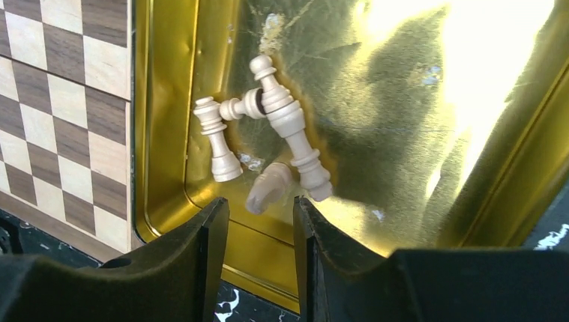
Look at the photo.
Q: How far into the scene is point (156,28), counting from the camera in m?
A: The depth is 0.144 m.
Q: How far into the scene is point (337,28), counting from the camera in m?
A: The depth is 0.154 m.
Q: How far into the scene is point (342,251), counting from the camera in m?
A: The depth is 0.083 m.
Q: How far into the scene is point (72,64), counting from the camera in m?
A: The depth is 0.188 m.
